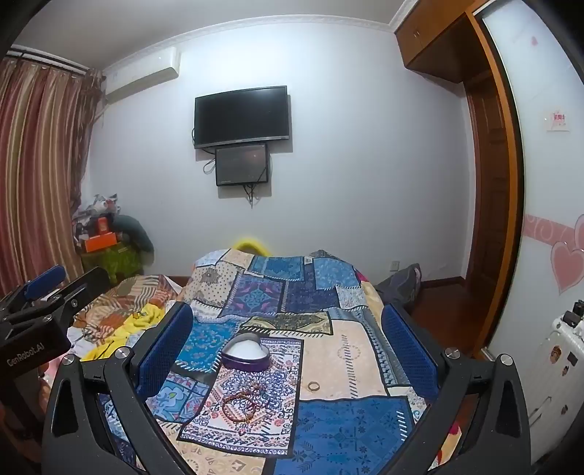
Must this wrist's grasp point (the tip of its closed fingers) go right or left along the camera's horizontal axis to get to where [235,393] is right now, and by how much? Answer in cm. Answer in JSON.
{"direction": "left", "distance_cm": 9.0}

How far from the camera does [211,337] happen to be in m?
0.527

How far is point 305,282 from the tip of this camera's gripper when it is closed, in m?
0.839

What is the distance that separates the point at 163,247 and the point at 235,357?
171.1 cm

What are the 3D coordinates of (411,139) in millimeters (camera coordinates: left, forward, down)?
(-1051, 1509, -840)

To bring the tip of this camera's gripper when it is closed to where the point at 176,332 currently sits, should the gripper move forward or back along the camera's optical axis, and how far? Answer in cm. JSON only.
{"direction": "back", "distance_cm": 4.0}

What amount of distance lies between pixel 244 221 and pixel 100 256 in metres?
1.221

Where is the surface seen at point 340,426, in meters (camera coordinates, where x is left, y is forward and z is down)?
(-0.083, 0.245, 0.275)

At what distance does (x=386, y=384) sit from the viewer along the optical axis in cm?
34.3

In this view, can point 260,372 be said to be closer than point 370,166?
Yes

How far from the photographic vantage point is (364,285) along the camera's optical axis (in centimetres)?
89.7

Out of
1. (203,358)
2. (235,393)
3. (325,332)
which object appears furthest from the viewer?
(325,332)

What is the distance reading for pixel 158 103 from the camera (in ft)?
4.926

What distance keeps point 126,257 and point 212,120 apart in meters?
1.302

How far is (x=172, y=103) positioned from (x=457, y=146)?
257.6 cm

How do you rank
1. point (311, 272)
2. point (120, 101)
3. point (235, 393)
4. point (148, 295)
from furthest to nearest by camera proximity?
point (120, 101) > point (148, 295) > point (311, 272) > point (235, 393)

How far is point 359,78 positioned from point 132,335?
211.4cm

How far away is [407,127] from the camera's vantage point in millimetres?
1487

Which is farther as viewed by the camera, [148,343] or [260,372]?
[260,372]

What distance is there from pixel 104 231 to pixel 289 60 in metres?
1.981

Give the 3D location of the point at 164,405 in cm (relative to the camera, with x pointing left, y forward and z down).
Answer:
(21.6, 28.2, 29.4)

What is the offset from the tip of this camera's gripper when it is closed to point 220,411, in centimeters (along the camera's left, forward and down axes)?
(10.8, 15.9, 24.9)

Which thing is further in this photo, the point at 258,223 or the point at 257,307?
the point at 258,223

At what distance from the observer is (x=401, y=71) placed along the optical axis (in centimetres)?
135.6

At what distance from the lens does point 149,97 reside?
1.482 metres

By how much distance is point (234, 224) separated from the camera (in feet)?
5.693

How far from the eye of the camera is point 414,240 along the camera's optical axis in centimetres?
172.0
